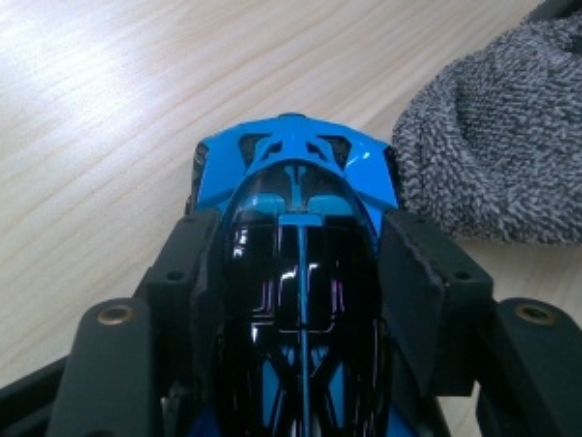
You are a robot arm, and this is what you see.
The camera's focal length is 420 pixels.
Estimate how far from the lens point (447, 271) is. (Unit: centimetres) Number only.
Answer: 7.2
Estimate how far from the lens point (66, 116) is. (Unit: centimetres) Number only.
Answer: 17.4
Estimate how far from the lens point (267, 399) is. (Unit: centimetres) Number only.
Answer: 8.1
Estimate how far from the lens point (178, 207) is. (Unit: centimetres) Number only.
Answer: 15.2
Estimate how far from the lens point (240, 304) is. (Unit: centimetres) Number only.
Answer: 8.9
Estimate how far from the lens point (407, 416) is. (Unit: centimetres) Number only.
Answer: 8.1
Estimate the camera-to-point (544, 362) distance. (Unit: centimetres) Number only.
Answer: 5.8
